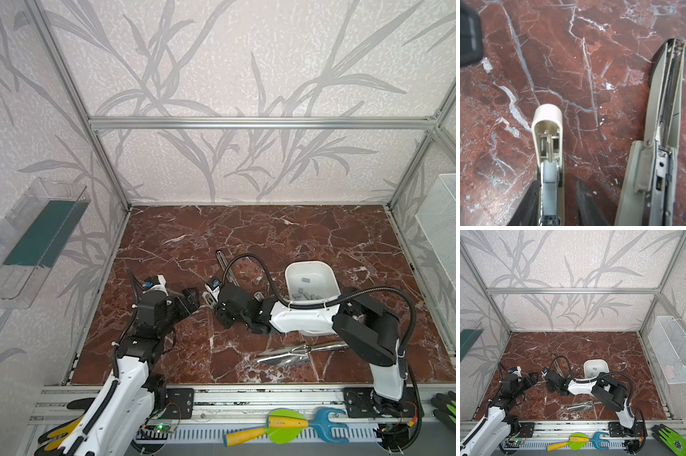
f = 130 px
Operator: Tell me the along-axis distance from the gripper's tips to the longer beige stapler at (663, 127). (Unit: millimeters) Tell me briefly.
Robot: 45 millimetres in the pointing direction.
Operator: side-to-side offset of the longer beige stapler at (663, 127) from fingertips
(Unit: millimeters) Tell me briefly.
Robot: Close to 109 millimetres to the right.
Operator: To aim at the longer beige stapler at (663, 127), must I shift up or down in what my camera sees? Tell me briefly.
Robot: Looks like up.
